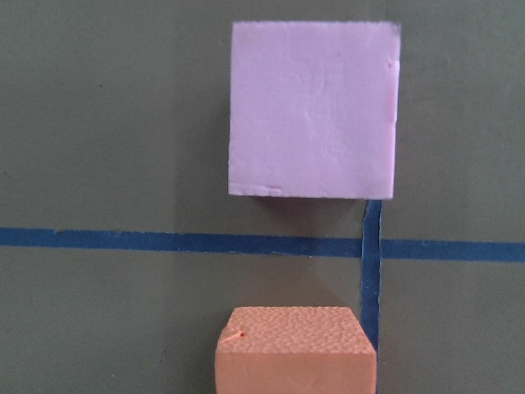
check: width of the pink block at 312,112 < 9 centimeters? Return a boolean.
True
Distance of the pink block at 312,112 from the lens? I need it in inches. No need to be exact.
Maybe 5 inches.
